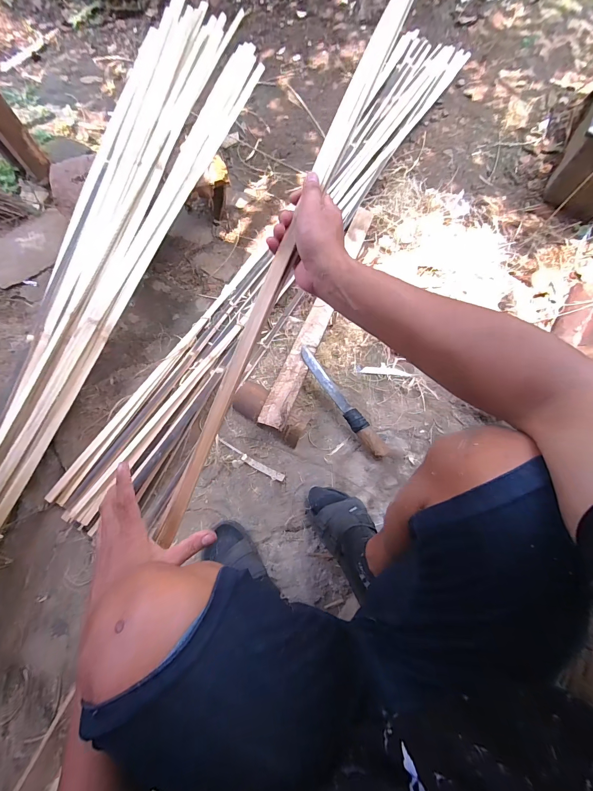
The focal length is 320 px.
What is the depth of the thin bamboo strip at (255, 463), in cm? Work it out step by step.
Edges: (217, 442), (284, 481)
True size ≈ 17.7 cm
Size in the image = √((284 − 217)² + (481 − 442)²) = 78 px
Distance = focal length × true size / size in the image = 320 × 17.7 / 78 = 72.6 cm
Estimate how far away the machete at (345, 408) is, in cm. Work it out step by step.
Edges: (301, 349), (384, 457)
True size ≈ 31.6 cm
Size in the image = √((384 − 301)² + (457 − 349)²) = 136 px
Distance = focal length × true size / size in the image = 320 × 31.6 / 136 = 74.4 cm
